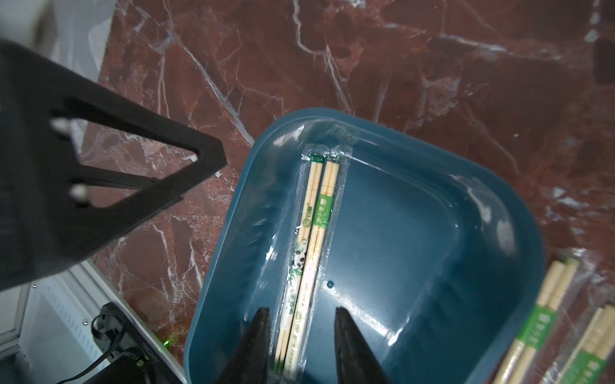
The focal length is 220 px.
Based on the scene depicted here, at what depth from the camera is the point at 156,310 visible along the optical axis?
28.7 centimetres

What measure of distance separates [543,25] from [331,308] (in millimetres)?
241

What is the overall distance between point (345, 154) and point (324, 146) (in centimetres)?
1.8

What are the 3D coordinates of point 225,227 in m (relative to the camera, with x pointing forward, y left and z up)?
(0.157, 0.056, -0.024)

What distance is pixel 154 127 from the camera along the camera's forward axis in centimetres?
9.7

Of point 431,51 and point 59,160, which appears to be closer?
point 59,160

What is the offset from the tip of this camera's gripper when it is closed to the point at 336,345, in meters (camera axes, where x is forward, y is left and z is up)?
(-0.005, -0.014, -0.009)

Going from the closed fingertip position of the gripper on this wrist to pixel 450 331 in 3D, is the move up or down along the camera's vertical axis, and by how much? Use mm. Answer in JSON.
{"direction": "down", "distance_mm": 33}

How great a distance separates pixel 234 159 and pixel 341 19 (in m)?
0.153

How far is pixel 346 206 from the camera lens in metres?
0.184

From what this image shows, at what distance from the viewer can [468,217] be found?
0.492 feet

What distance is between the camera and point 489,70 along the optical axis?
149 millimetres

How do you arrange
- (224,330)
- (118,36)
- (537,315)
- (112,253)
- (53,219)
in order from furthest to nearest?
1. (112,253)
2. (118,36)
3. (224,330)
4. (537,315)
5. (53,219)

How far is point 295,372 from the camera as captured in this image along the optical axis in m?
0.208

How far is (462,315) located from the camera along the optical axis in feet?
0.441

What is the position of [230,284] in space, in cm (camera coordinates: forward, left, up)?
(19.3, 6.4, -7.7)

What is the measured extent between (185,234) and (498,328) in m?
0.280

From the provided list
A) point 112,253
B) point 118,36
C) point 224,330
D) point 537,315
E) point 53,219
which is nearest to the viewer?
point 53,219

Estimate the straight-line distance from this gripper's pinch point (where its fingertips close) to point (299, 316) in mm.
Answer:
124

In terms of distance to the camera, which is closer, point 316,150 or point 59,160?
point 59,160

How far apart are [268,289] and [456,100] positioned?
0.222m

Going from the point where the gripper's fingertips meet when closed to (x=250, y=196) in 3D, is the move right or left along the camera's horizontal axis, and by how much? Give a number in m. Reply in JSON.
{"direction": "left", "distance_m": 0.039}

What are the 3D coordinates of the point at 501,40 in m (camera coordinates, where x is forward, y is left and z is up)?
(0.145, -0.135, 0.096)

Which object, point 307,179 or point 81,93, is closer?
point 81,93

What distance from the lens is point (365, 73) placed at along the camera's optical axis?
17.6cm

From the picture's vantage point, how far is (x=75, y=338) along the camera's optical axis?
35.2 cm

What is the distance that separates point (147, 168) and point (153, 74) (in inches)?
4.19
